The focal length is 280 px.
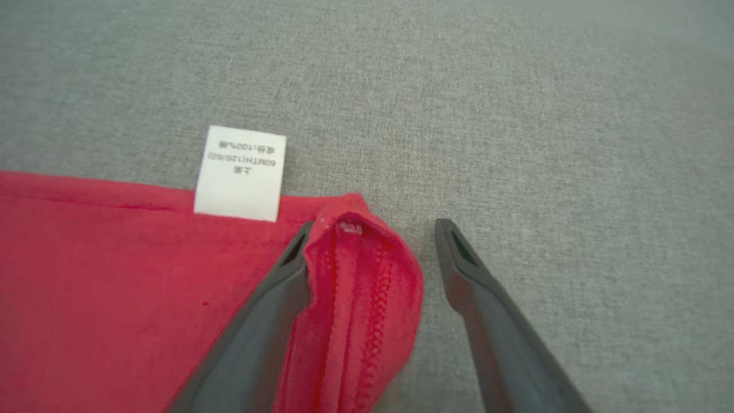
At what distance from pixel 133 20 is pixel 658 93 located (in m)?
0.289

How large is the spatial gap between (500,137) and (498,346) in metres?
0.094

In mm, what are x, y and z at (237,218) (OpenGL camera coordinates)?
(-44, -4, -96)

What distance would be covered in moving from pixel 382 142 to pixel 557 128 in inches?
3.36

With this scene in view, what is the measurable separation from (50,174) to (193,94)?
60 millimetres

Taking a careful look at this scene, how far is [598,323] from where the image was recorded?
9.8cm

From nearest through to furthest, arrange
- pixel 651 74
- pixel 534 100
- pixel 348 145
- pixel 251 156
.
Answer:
pixel 251 156 → pixel 348 145 → pixel 534 100 → pixel 651 74

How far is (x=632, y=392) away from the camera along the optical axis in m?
0.091

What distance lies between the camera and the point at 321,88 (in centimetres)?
12.7

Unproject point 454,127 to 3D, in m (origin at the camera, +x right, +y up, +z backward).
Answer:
(0.039, 0.035, -0.126)

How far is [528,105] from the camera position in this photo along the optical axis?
137 mm

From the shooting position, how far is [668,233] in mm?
116

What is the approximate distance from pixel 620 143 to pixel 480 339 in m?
0.131

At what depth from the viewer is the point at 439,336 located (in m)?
0.092

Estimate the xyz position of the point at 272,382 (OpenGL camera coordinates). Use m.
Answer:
(-0.022, -0.040, -0.064)

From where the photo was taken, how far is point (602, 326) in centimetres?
9.8

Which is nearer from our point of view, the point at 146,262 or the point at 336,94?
the point at 146,262

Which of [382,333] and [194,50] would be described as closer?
[382,333]

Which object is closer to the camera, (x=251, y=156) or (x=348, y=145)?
(x=251, y=156)

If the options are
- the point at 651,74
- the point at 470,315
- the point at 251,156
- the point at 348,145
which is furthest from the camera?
the point at 651,74

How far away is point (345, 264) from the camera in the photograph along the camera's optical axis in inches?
3.65

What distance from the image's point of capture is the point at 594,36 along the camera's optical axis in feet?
0.563

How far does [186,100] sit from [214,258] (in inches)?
2.84
